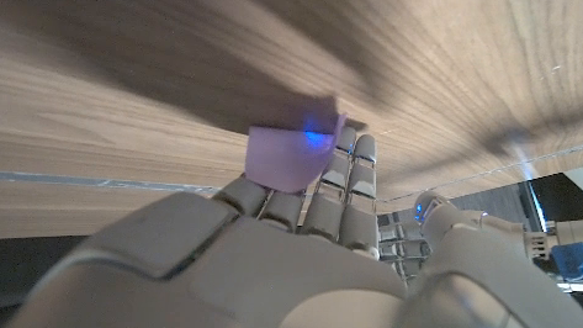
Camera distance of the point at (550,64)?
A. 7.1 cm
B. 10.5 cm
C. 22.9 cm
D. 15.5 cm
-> B. 10.5 cm
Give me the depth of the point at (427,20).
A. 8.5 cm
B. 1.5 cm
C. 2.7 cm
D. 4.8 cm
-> A. 8.5 cm
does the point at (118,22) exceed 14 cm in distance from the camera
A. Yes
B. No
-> B. No
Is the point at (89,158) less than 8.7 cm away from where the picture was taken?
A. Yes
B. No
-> B. No
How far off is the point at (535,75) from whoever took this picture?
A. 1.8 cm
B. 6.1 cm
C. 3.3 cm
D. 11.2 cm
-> D. 11.2 cm
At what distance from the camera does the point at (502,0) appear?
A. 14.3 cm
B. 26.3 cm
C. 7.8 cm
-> C. 7.8 cm
